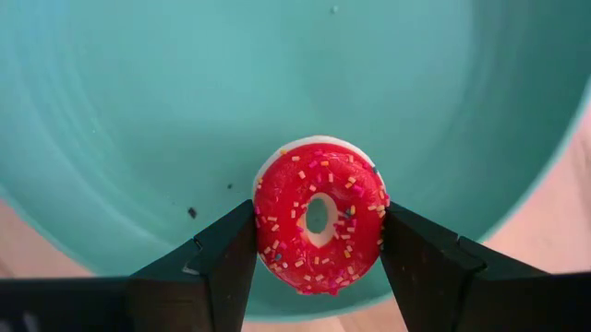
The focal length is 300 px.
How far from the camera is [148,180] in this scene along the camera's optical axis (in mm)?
116

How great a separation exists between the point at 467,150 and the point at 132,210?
130 mm

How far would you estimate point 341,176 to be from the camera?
0.089 metres

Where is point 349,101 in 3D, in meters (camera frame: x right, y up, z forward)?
(0.021, 0.023, 0.111)

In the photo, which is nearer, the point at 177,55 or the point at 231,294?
the point at 231,294

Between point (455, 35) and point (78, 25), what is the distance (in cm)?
13.2

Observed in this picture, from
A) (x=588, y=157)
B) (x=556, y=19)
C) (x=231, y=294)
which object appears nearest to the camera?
(x=231, y=294)

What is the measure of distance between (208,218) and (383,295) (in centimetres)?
7.4

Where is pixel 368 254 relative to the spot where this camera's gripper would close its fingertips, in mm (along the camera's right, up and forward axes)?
(13, -9, -17)

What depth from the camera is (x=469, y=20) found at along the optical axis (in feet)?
0.343

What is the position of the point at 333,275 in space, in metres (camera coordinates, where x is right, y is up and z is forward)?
(0.012, -0.034, 0.091)

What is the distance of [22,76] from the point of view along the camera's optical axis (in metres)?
0.100

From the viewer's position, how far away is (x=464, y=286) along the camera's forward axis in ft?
0.201

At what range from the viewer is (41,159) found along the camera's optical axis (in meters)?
0.103

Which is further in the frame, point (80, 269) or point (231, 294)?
point (80, 269)

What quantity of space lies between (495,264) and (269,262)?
0.058 m

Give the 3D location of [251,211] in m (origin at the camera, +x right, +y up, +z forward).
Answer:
(-0.013, -0.015, 0.093)

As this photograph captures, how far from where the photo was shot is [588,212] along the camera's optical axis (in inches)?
4.92

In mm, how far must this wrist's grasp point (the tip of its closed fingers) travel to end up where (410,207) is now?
37

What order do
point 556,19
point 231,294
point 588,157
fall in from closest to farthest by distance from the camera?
1. point 231,294
2. point 556,19
3. point 588,157

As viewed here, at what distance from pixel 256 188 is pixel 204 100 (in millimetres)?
40

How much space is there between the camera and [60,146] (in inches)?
4.19

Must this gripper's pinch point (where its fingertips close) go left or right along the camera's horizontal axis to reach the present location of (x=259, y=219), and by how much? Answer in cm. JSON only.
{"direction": "left", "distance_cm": 2.1}

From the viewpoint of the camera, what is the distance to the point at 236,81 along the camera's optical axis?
10.9cm

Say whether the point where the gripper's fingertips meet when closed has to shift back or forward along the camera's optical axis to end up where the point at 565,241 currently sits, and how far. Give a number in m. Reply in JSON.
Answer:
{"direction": "forward", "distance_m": 0.019}

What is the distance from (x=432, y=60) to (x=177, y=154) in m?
0.100

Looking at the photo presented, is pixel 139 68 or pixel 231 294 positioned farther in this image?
pixel 139 68
